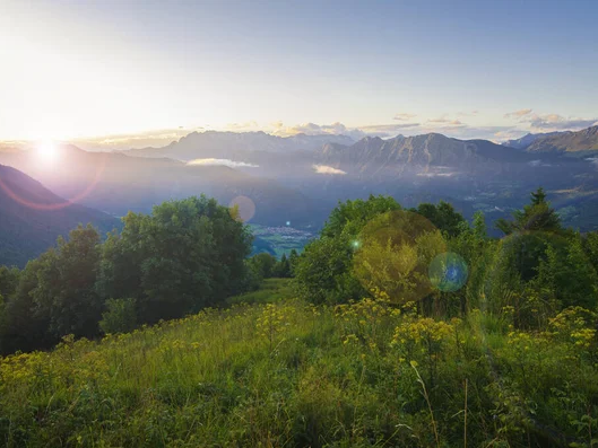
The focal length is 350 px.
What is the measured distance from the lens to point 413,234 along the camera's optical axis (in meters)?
33.6

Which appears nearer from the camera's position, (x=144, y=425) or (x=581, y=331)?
(x=144, y=425)

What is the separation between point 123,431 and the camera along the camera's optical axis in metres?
4.48

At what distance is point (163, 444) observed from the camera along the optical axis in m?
4.42

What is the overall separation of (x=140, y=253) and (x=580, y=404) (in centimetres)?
3030

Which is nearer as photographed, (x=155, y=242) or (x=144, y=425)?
(x=144, y=425)

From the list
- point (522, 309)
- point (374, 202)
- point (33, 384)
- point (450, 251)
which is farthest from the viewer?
point (374, 202)

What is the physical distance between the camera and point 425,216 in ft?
160

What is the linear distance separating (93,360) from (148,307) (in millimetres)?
25150

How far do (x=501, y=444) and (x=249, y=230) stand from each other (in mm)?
43164

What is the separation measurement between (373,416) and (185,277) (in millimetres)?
27773

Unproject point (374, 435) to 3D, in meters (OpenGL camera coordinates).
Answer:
(0.94, -2.64, -4.39)

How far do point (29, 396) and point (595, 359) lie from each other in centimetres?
985

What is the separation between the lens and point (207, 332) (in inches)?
435

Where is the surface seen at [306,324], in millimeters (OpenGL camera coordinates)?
(213, -2828, -9803)

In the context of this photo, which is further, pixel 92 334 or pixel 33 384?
pixel 92 334

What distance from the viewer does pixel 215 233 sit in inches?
1568

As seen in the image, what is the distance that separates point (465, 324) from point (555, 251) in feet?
22.5

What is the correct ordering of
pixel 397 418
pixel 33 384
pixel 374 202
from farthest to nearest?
1. pixel 374 202
2. pixel 33 384
3. pixel 397 418

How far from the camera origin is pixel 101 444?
169 inches

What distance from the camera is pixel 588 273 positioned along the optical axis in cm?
1098

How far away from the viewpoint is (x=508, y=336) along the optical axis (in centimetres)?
759

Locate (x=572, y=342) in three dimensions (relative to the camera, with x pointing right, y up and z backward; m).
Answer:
(5.17, -2.25, -6.75)
